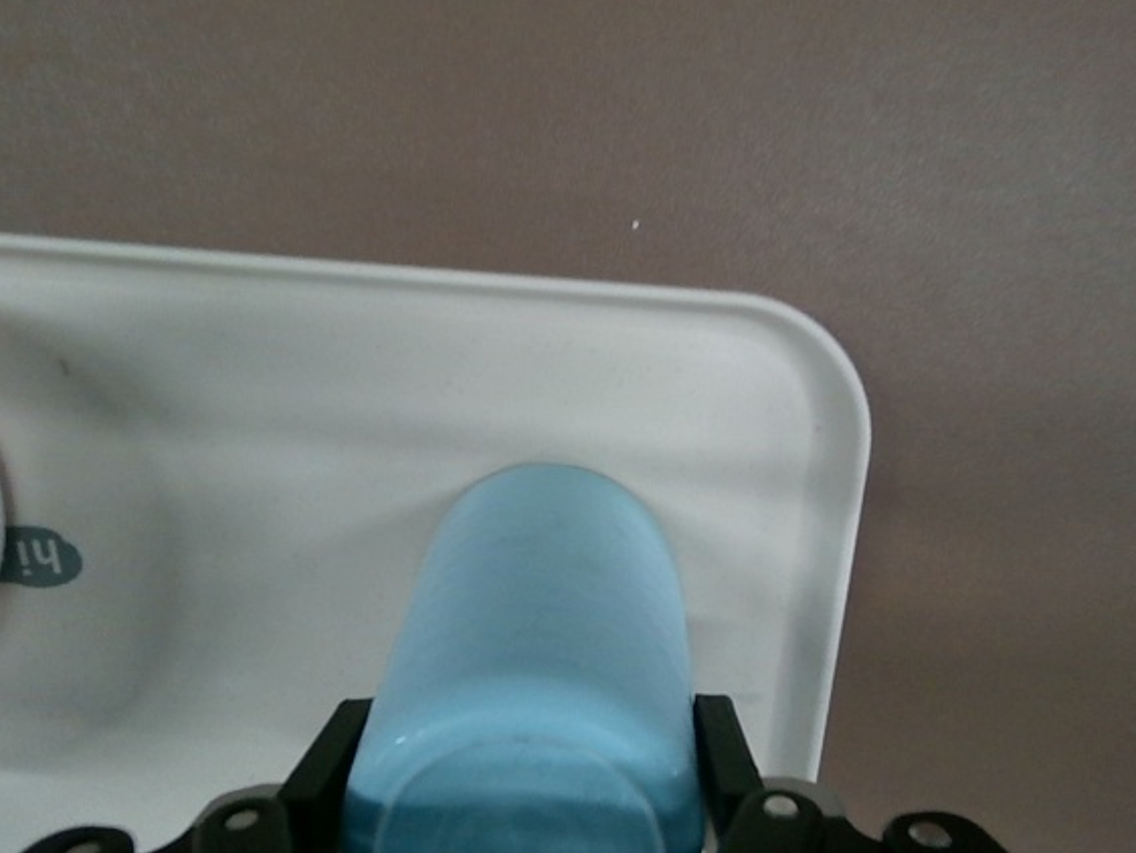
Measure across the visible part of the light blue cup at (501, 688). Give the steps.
Actual span ≈ 5.3 cm
Endpoints: (381, 688), (690, 688)
Span in the image = 690 − 381 = 309 px
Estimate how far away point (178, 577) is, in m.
0.192
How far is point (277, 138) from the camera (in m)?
0.173
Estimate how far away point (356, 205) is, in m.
0.176
